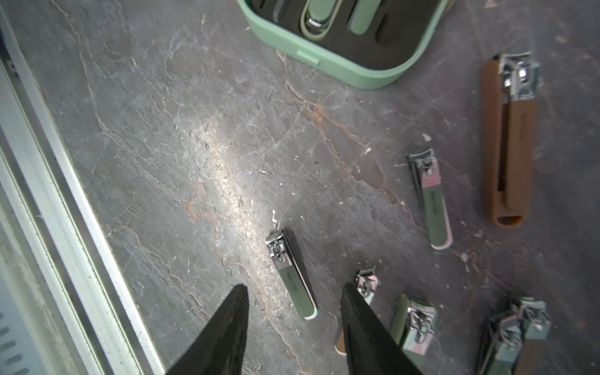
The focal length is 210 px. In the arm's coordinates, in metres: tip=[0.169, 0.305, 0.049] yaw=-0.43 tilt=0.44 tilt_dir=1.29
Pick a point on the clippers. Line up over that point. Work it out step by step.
Clippers: pixel (291, 274)
Spot straight below the gripper: (299, 270)
Offset right in the picture ≈ -0.005 m
Offset up in the picture ≈ -0.002 m
Picture right, in the arm's axes = (cos(yaw), sin(yaw)) = (cos(-0.43), sin(-0.43)) = (0.909, -0.417)
Picture up, in the arm's axes = (-sin(yaw), cos(yaw)) = (0.417, 0.909)
Move = offset right · picture right + offset up · picture up = -0.005 · (0.909, -0.417) + (-0.002) · (0.417, 0.909) = (-0.005, 0.000) m
Goal = tip + move = (0.169, 0.305) + (-0.005, 0.000) = (0.164, 0.305) m
Distance to move = √((-0.005)² + 0.000²) = 0.005 m
Already lined up (within 0.02 m)? 0.005 < 0.02, so yes
